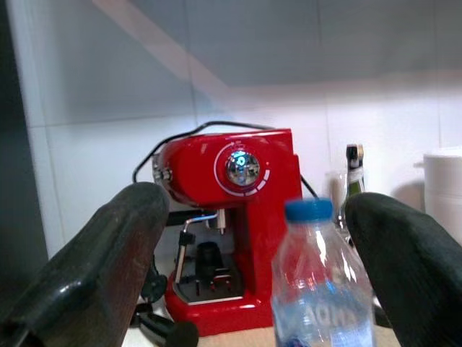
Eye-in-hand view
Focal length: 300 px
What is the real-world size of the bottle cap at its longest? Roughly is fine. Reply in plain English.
Looks like 3 cm.
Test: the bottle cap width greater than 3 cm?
no
